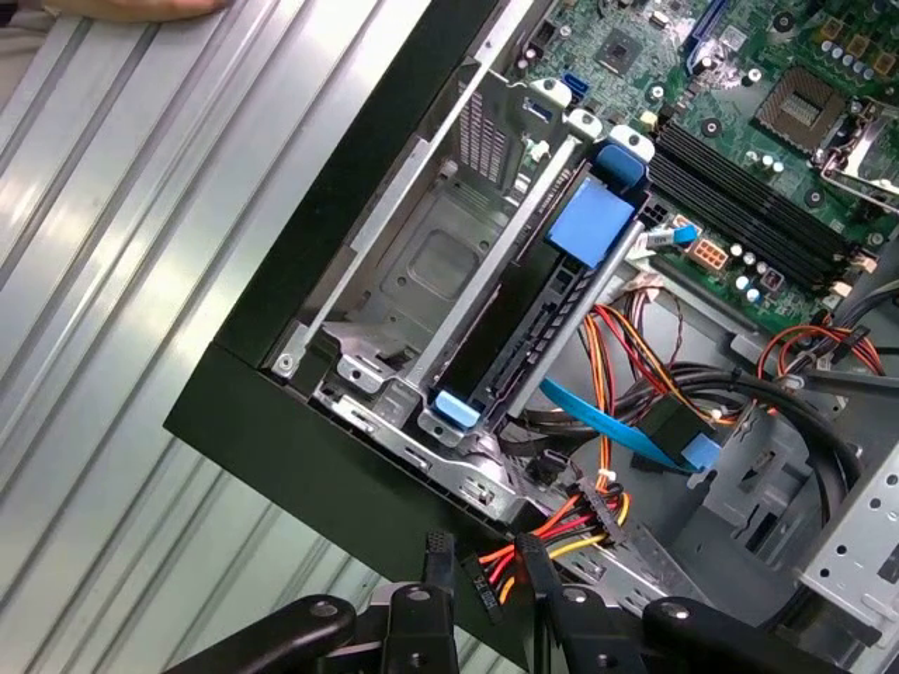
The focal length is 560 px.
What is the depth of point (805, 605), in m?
0.209
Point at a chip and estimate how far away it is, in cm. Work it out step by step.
Pixel: (804, 106)
Edges: (781, 138), (820, 80)
Apparent span = √((820 − 781)² + (138 − 80)²) = 70 px
Real span ≈ 4.1 cm
Distance = focal length × real span / apparent span = 560 × 4.1 / 70 = 32.8 cm
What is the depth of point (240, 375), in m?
0.188
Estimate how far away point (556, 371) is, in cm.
35.3
